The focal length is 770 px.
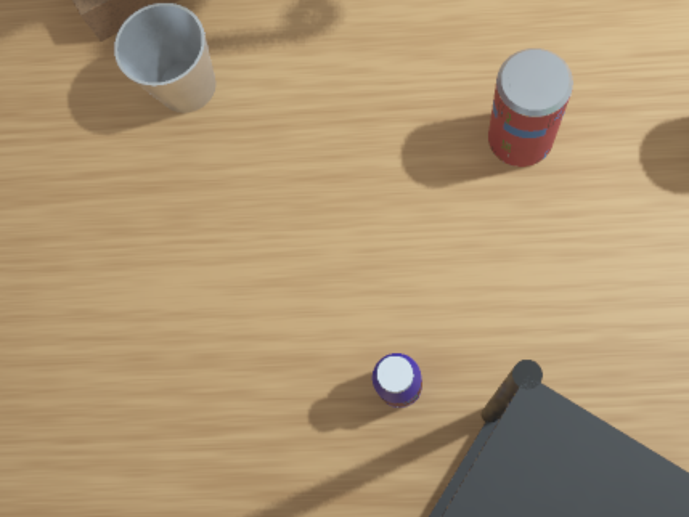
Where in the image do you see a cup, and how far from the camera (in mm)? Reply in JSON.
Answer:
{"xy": [167, 53], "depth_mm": 828}

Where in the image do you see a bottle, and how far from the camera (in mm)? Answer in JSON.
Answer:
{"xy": [397, 379], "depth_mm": 641}

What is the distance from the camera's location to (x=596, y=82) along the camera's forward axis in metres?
0.787

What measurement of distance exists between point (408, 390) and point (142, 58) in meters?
0.439

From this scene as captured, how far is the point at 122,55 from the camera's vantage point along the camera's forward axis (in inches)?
30.32

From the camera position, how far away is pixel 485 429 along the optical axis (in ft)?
2.268

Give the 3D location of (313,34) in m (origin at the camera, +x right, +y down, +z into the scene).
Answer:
(-0.032, -0.242, 0.839)

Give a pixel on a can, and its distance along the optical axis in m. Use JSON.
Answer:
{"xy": [529, 106], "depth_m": 0.657}

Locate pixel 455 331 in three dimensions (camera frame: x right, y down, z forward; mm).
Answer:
(107, 70, 735)

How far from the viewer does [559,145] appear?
30.43 inches

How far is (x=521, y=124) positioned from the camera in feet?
2.224

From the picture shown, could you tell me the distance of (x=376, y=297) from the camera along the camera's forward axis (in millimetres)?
753

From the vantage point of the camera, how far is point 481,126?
0.788m

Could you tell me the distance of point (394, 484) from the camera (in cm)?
70.4
